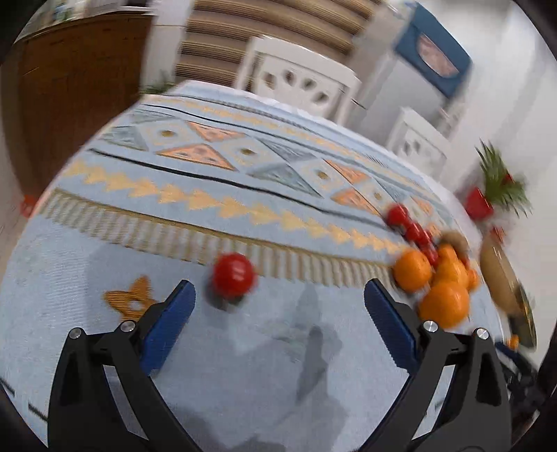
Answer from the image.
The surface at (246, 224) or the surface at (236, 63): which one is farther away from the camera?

the surface at (236, 63)

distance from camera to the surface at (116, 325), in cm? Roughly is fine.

8 centimetres

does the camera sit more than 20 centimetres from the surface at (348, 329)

no

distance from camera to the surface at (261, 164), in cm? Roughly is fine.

23 centimetres

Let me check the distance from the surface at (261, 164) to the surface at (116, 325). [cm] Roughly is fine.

21 centimetres

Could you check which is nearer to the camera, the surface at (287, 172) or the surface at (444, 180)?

the surface at (287, 172)

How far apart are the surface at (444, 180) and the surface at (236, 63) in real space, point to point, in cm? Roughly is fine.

160 centimetres

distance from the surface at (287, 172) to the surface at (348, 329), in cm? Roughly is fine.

18 centimetres

